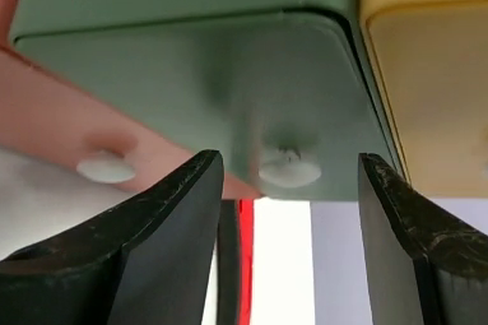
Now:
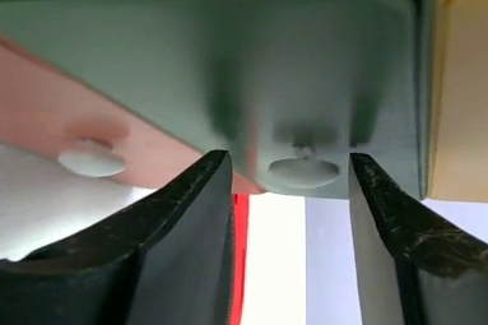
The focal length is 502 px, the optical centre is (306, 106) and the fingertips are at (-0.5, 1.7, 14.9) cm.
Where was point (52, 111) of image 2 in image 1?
[72, 126]
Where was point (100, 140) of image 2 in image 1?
[112, 150]
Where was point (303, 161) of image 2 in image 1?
[288, 162]
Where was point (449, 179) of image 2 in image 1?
[424, 175]
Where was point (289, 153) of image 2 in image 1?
[275, 155]
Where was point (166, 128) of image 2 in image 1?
[172, 138]
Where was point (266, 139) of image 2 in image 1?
[259, 145]
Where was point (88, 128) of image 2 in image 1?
[102, 139]
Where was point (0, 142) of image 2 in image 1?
[27, 154]
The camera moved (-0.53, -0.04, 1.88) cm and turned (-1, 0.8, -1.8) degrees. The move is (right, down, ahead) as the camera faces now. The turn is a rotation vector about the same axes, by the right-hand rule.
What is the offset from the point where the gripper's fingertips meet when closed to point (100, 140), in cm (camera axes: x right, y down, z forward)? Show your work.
Same point in image 1: (112, 150)
Lens distortion: small
Corrected for the turn = (112, 150) rotated by (1, -0.8, 1.8) degrees = (103, 135)
Shift in y = 135 − 140 = -5 px, too small to triangulate
Depth by eye ≈ 16.2 cm
Right of the camera = (x − centre x) × depth ÷ focal length = (100 − 306) × 16.2 ÷ 502 = -6.6 cm
Down from the camera = (y − centre y) × depth ÷ focal length = (140 − 106) × 16.2 ÷ 502 = 1.1 cm
Offset = (right, down, depth) − fingertips = (-6.6, 1.1, 16.2) − (-0.5, 1.7, 14.9) = (-6.1, -0.6, 1.3) cm
Between the fingers? no
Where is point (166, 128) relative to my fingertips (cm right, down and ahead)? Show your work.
Same point in image 1: (172, 138)
Lens distortion: small
Corrected for the turn = (172, 138) rotated by (1, -0.8, 1.8) degrees = (164, 125)
Shift in y = 125 − 128 = -3 px, too small to triangulate
Depth by eye ≈ 13.3 cm
Right of the camera = (x − centre x) × depth ÷ focal length = (166 − 306) × 13.3 ÷ 502 = -3.7 cm
Down from the camera = (y − centre y) × depth ÷ focal length = (128 − 106) × 13.3 ÷ 502 = 0.6 cm
Offset = (right, down, depth) − fingertips = (-3.7, 0.6, 13.3) − (-0.5, 1.7, 14.9) = (-3.2, -1.1, -1.6) cm
Between the fingers? no
